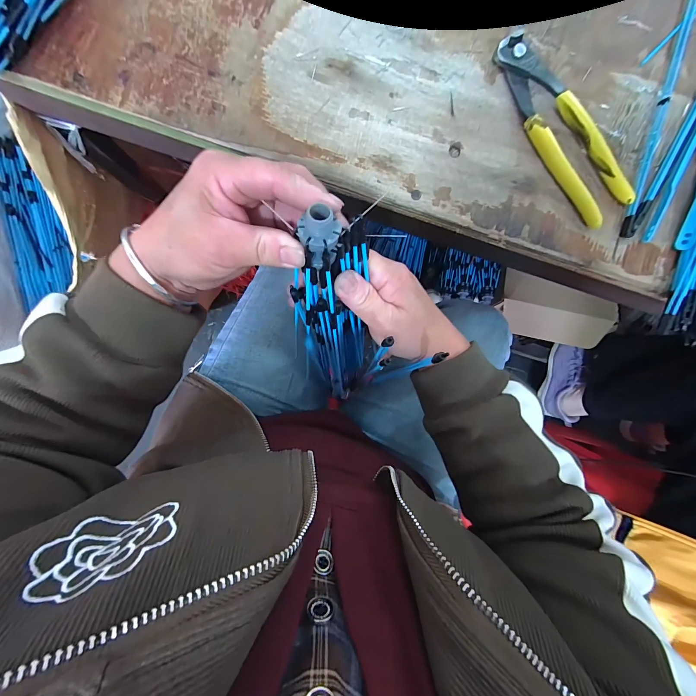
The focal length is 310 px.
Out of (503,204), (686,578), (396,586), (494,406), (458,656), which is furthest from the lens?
(686,578)

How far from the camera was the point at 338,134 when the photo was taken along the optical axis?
0.828 ft

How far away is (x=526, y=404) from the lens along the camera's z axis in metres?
0.241

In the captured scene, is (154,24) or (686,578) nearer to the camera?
(154,24)

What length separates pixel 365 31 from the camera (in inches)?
10.04

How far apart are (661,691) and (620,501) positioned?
0.633 metres

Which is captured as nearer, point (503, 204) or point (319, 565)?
point (319, 565)

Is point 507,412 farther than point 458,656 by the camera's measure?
Yes

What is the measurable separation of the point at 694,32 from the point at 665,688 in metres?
0.489

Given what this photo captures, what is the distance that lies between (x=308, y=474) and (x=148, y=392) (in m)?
0.138

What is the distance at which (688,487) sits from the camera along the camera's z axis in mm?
495

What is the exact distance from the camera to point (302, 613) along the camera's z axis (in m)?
0.133

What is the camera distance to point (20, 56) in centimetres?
22.8

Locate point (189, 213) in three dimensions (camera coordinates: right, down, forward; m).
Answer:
(-0.087, -0.074, 0.171)

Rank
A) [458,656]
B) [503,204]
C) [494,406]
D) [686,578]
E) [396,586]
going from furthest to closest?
1. [686,578]
2. [503,204]
3. [494,406]
4. [396,586]
5. [458,656]

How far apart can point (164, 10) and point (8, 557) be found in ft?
1.196

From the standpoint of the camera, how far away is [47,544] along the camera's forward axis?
0.128 metres

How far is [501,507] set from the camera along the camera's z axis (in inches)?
9.69

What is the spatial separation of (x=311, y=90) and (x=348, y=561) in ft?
1.090

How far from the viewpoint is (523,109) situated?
0.857ft

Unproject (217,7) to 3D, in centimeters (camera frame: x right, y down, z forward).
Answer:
(-10.3, -26.9, 24.5)

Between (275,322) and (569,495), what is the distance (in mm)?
322

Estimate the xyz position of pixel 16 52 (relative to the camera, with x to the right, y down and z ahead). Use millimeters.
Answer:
(-239, -213, 224)
